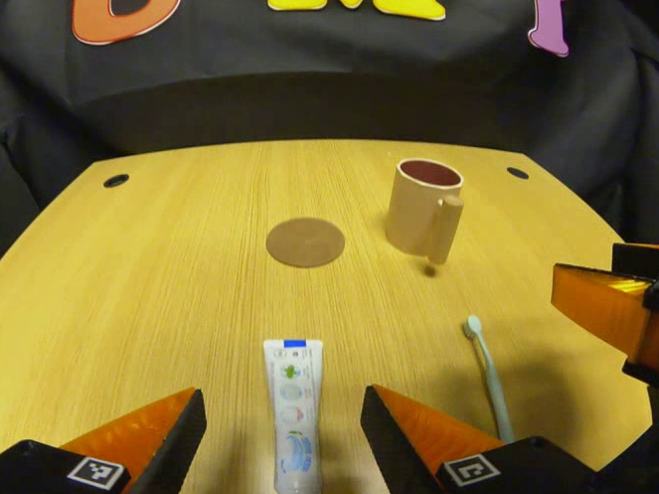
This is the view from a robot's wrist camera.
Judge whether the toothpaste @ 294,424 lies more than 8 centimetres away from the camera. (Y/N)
Y.
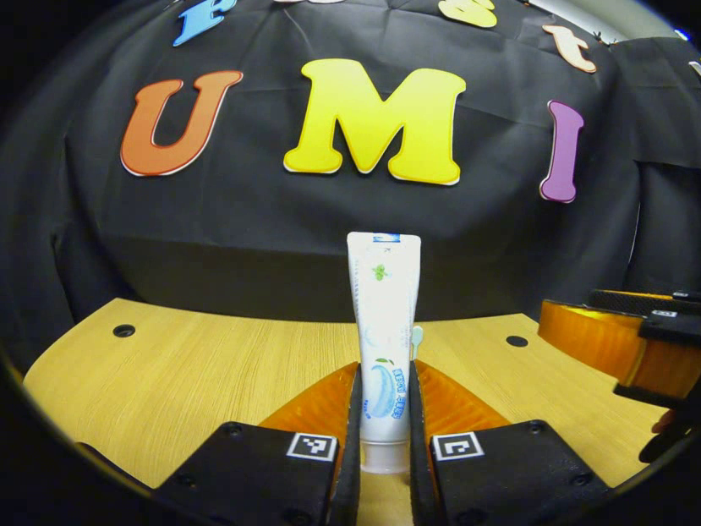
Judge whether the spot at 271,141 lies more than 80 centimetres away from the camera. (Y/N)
N.
